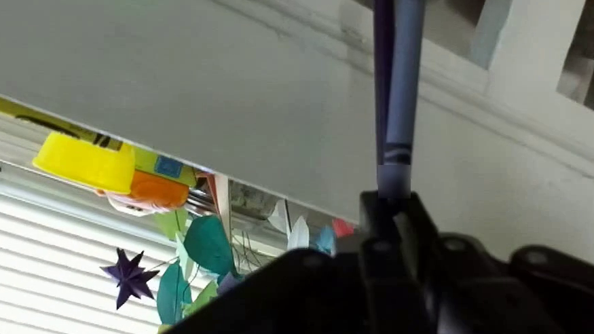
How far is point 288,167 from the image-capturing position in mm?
204

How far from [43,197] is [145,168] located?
9.91 inches

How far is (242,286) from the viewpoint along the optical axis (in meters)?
0.110

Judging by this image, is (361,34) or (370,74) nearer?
(370,74)

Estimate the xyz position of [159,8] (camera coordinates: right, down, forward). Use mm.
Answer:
(-52, -59, 186)

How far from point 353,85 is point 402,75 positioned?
0.153 feet

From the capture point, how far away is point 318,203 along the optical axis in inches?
8.20

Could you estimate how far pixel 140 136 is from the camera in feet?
0.610

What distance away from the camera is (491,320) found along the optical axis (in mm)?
92

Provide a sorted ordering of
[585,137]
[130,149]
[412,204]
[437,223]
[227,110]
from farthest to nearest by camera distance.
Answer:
[130,149], [585,137], [437,223], [227,110], [412,204]

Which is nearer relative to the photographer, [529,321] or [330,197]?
[529,321]

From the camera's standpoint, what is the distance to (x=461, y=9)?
0.747m

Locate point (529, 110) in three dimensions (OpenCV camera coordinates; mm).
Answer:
(125, -31, 265)

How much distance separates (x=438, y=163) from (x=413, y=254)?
103 millimetres

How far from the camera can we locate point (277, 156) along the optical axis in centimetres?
20.2

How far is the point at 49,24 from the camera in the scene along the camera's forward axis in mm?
175

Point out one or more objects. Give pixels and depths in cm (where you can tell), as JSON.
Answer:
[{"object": "yellow cup", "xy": [85, 163], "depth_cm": 29.3}, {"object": "dark purple stick", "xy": [383, 43], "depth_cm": 17.8}, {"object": "yellow crayon", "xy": [18, 110]}]

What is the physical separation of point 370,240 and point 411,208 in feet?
0.085
